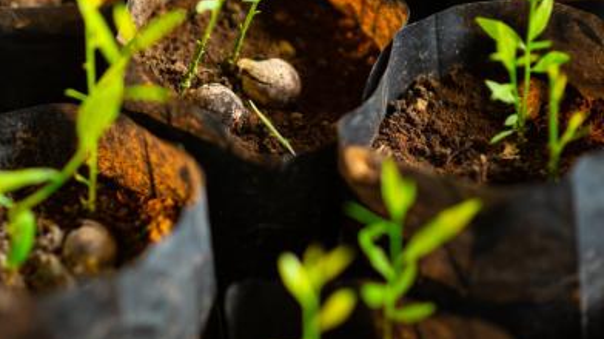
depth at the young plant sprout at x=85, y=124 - 17.7 inches.
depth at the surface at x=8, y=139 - 20.4 inches.
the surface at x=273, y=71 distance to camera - 21.4 inches.
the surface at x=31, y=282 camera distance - 18.7 inches.
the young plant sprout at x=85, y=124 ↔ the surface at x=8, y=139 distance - 3.0 inches.
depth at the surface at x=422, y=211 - 18.6 inches.
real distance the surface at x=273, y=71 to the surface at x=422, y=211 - 3.6 inches.
